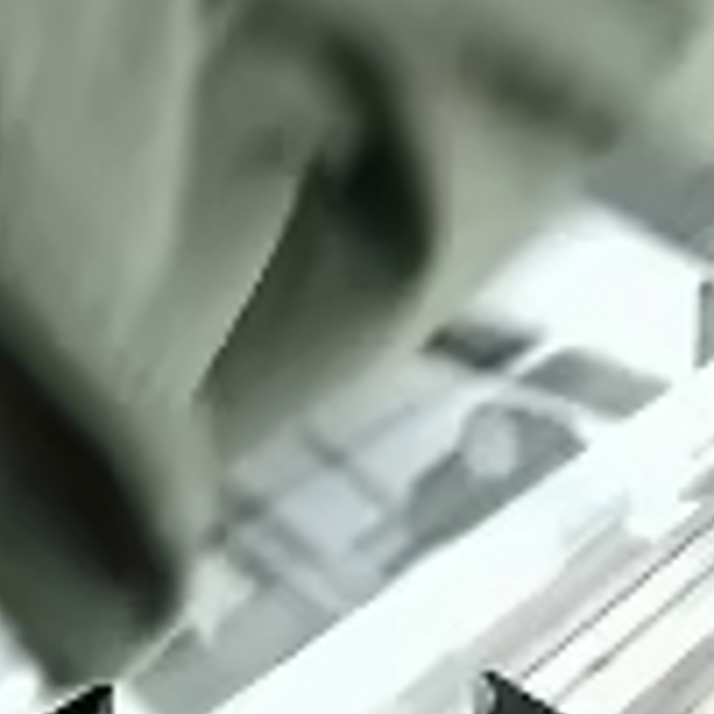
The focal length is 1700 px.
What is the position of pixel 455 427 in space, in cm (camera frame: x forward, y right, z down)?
(36.8, 2.1, 1.5)

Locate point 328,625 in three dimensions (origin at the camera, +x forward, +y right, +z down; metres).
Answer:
(0.368, -0.006, 0.059)

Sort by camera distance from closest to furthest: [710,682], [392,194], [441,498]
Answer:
[392,194]
[441,498]
[710,682]

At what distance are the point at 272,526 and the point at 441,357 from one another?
51mm

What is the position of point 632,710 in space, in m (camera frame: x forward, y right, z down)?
(0.555, 0.091, 0.116)

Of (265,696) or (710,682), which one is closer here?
(265,696)

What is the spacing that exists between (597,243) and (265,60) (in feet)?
0.498

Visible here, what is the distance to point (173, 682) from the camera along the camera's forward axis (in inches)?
13.01

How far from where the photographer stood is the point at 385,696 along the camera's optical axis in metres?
0.407

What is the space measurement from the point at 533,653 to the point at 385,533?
11.4 centimetres

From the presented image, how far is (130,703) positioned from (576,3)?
0.499ft

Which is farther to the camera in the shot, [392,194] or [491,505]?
[491,505]

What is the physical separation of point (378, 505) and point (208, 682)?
52mm

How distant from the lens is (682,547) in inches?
19.97

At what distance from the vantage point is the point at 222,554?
324mm

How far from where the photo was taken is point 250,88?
0.242m

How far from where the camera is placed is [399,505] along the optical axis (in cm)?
36.5

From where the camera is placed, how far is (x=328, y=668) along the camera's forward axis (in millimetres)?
377

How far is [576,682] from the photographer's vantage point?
496mm

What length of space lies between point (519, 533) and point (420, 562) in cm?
4.1

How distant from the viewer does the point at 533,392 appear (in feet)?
1.269

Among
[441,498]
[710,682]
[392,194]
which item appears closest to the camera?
[392,194]
